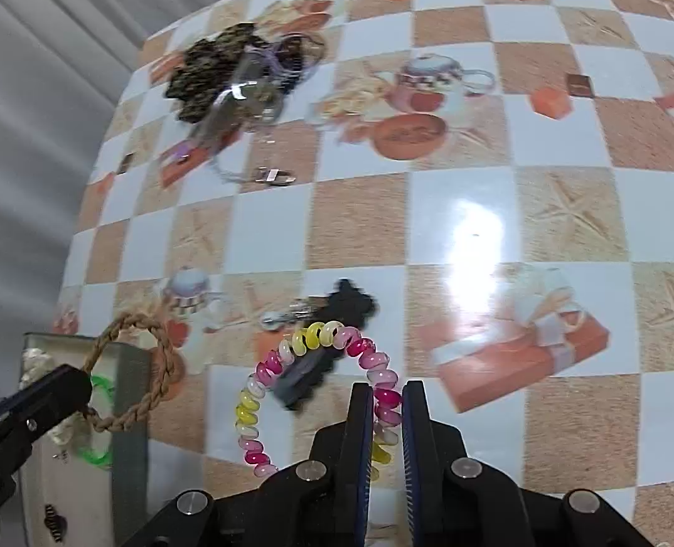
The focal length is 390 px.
1. What's the camera's distance to the spot at x=154, y=220?
0.322 metres
2. What depth does the camera see the spot at x=307, y=446 at?
0.209 metres
3. How much distance separates the camera from the spot at x=206, y=387?
0.247 metres
4. Tell me whether the spot at x=283, y=17 is closer to the camera than the spot at x=474, y=274. Reply YES or NO.
NO
